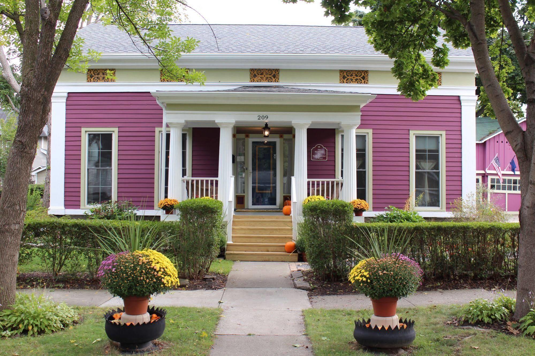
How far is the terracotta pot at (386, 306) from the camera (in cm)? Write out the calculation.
Endpoints: (370, 299), (398, 299)
Physical size ≈ 27.8 cm
Size in pixels = 398 - 370 = 28 px
Focal length ≈ 420 px
Depth = focal length × physical size / size in pixels = 420 × 27.8 / 28 = 417.0 cm
